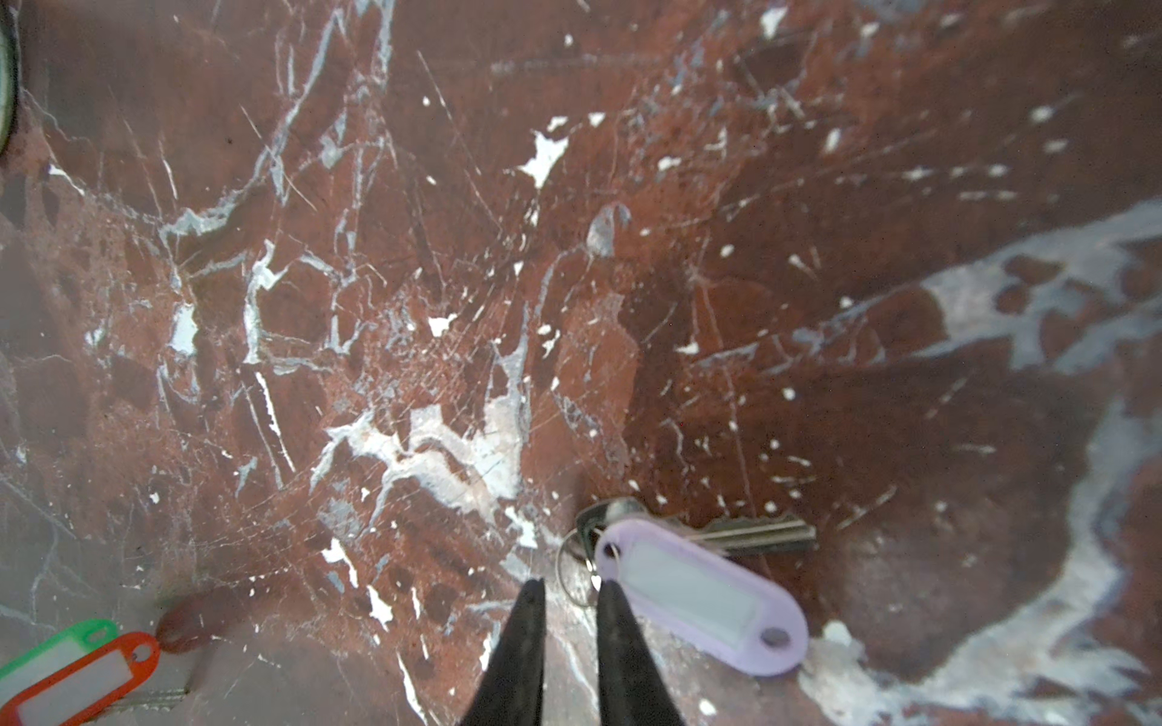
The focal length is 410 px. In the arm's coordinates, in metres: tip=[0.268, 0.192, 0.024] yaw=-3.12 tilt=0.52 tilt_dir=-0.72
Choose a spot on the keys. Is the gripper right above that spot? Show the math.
Keys: at (698, 593)
Where the gripper would land: (583, 562)
Offset right in the picture ≈ 0.029 m
Offset up in the picture ≈ 0.002 m
Picture right, in the arm's axes = (cos(yaw), sin(yaw)) = (cos(-3.12), sin(-3.12)) = (-1.000, -0.022)
Picture up, in the arm's axes = (-sin(yaw), cos(yaw)) = (0.022, -1.000)
Move = offset right × picture right + offset up × picture up = 0.029 × (-1.000, -0.022) + 0.002 × (0.022, -1.000) = (-0.029, -0.003) m
Target = tip + move = (0.268, 0.192) + (-0.029, -0.003) = (0.239, 0.189) m
Distance to move = √((-0.029)² + (-0.003)²) = 0.029 m
Lined up (within 0.02 m)? 0.029 ≥ 0.02, so no
